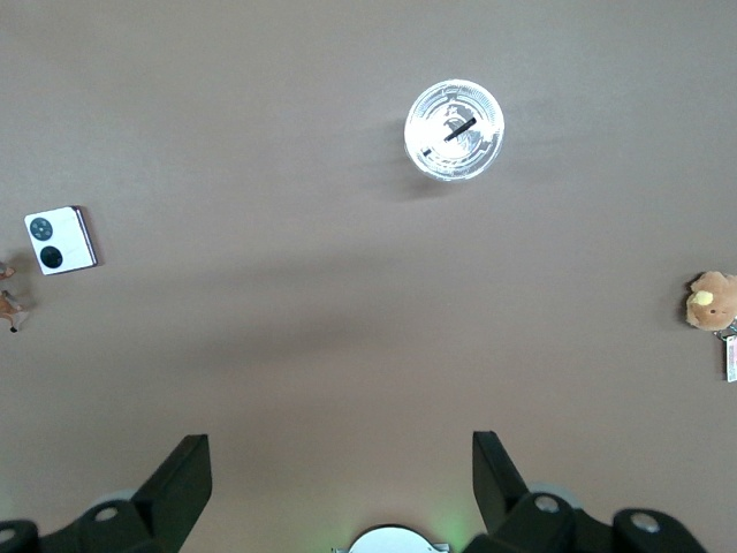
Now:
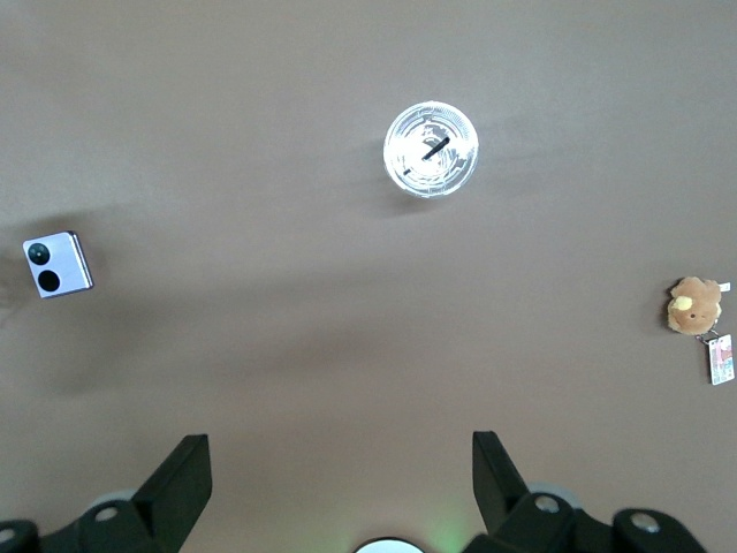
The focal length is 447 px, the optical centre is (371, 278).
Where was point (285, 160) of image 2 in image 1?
[297, 138]
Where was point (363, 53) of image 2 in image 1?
[382, 27]
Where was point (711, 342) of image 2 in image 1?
[728, 339]
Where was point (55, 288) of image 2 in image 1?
[58, 265]
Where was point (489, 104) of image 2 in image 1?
[513, 85]
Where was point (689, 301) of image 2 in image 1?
[709, 296]
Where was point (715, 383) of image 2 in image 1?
[730, 380]
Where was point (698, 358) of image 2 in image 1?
[714, 355]
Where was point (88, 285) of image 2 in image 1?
[91, 262]
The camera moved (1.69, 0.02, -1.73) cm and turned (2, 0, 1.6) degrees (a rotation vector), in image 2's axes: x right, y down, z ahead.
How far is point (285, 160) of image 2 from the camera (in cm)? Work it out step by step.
Match in image 1: (297, 138)
Lens distortion: small
With the camera's turn undone = (297, 138) rotated by (-2, 0, -1.6) degrees = (294, 157)
Shift in x = 294 - 285 = 9 px, too small to triangulate
Estimated depth ≈ 60.8 cm
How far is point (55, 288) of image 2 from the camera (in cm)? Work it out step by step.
Match in image 1: (58, 265)
Lens distortion: small
With the camera's turn undone = (58, 265) rotated by (-2, 0, -1.6) degrees = (58, 289)
Shift in x = 58 - 55 = 3 px, too small to triangulate
Estimated depth ≈ 63.6 cm
